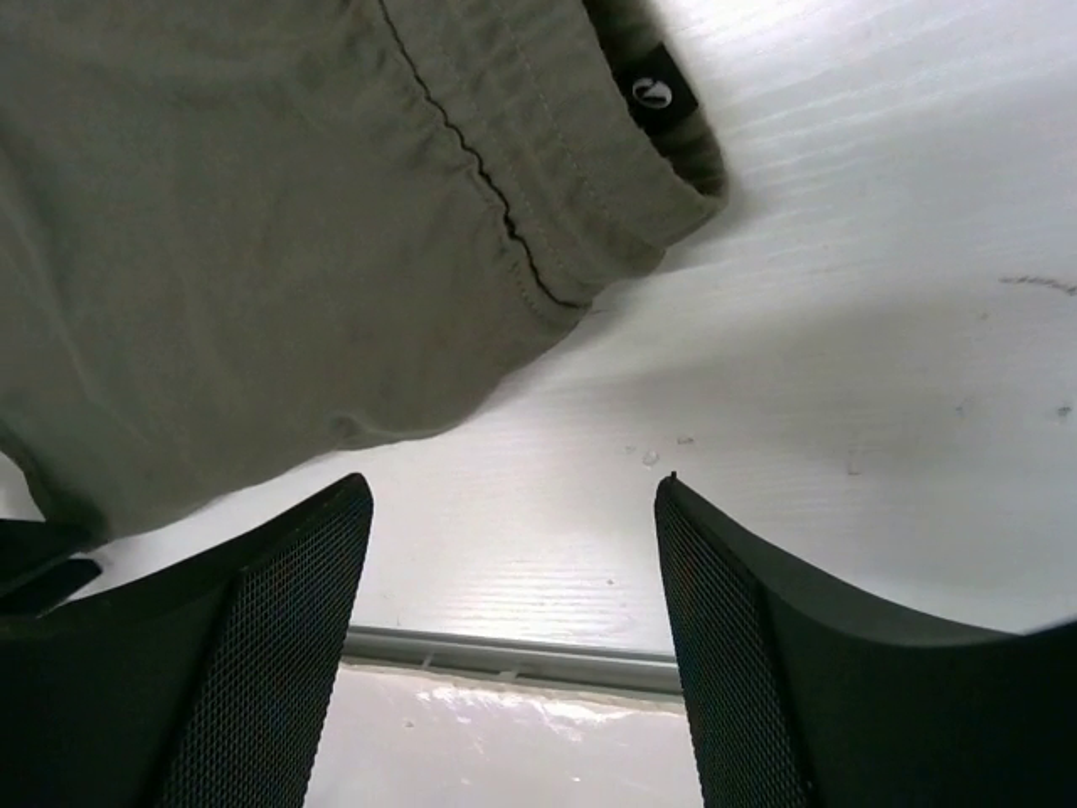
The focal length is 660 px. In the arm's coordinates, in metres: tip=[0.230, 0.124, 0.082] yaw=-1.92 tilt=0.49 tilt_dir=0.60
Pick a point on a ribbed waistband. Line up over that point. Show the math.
Ribbed waistband: at (517, 71)
Where the gripper would land: (615, 342)
Error right in the picture ≈ -0.025 m
Error up in the picture ≈ 0.077 m
Picture right, in the arm's axes = (cos(yaw), sin(yaw)) = (cos(-1.92), sin(-1.92)) = (-0.342, -0.940)
Picture up, in the arm's axes = (-sin(yaw), cos(yaw)) = (0.940, -0.342)
Move = error right × picture right + error up × picture up = -0.025 × (-0.342, -0.940) + 0.077 × (0.940, -0.342) = (0.081, -0.003) m
Goal = tip + move = (0.230, 0.124) + (0.081, -0.003) = (0.311, 0.121) m
Length of the move = √(0.081² + (-0.003)²) = 0.081 m
Lined up before the move (within 0.02 m)? 0.081 ≥ 0.02, so no
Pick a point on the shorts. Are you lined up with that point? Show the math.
Shorts: at (297, 223)
Where the gripper would land: (615, 342)
Error right in the picture ≈ -0.109 m
Error up in the picture ≈ 0.025 m
Picture right, in the arm's axes = (cos(yaw), sin(yaw)) = (cos(-1.92), sin(-1.92)) = (-0.342, -0.940)
Picture up, in the arm's axes = (-sin(yaw), cos(yaw)) = (0.940, -0.342)
Move = error right × picture right + error up × picture up = -0.109 × (-0.342, -0.940) + 0.025 × (0.940, -0.342) = (0.061, 0.094) m
Goal = tip + move = (0.230, 0.124) + (0.061, 0.094) = (0.291, 0.218) m
Length of the move = √(0.061² + 0.094²) = 0.112 m
Lined up (within 0.02 m)? 0.112 ≥ 0.02, so no
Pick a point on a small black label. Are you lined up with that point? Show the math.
Small black label: at (652, 83)
Where the gripper would land: (615, 342)
Error right in the picture ≈ 0.005 m
Error up in the picture ≈ 0.074 m
Picture right, in the arm's axes = (cos(yaw), sin(yaw)) = (cos(-1.92), sin(-1.92)) = (-0.342, -0.940)
Picture up, in the arm's axes = (-sin(yaw), cos(yaw)) = (0.940, -0.342)
Move = error right × picture right + error up × picture up = 0.005 × (-0.342, -0.940) + 0.074 × (0.940, -0.342) = (0.068, -0.030) m
Goal = tip + move = (0.230, 0.124) + (0.068, -0.030) = (0.298, 0.094) m
Length of the move = √(0.068² + (-0.030)²) = 0.074 m
Lined up (within 0.02 m)? 0.074 ≥ 0.02, so no
